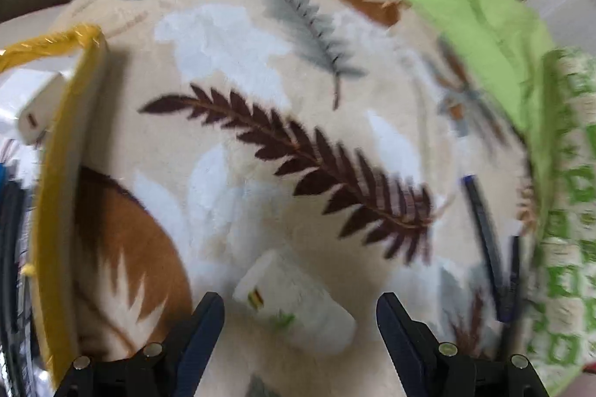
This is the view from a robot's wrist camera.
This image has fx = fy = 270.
What's the small white bottle @ x=295, y=305's width, in millimeters? Number only.
37
In this picture, how far from the camera is the small white bottle @ x=295, y=305, in millimeters? Number only.
142
